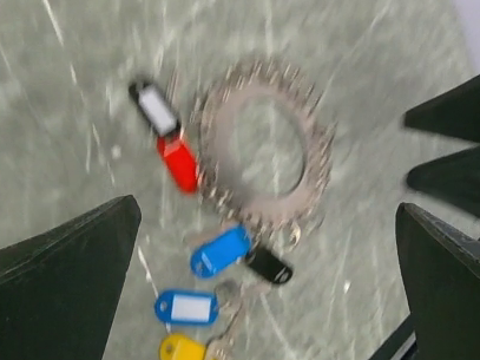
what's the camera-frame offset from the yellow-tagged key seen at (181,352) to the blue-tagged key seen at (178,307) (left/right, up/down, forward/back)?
left by 0.1 inches; up by 1.1 inches; forward by 0.2 inches
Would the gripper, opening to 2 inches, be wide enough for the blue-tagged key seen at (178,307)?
yes
